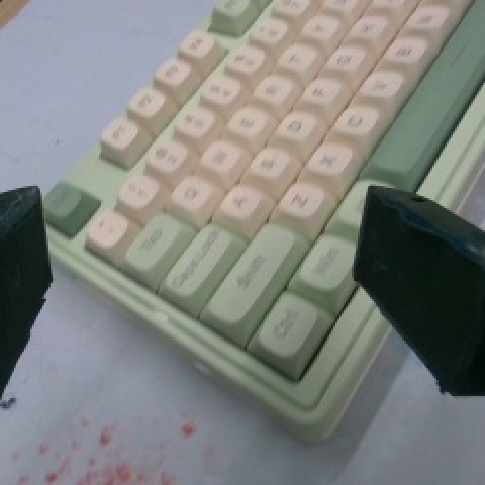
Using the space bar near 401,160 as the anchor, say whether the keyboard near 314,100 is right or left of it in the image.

left

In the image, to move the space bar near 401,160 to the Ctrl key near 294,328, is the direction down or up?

down

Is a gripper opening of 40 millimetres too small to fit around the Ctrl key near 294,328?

Nope

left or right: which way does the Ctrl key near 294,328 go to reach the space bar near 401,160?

right

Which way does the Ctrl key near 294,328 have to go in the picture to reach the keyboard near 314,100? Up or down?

up

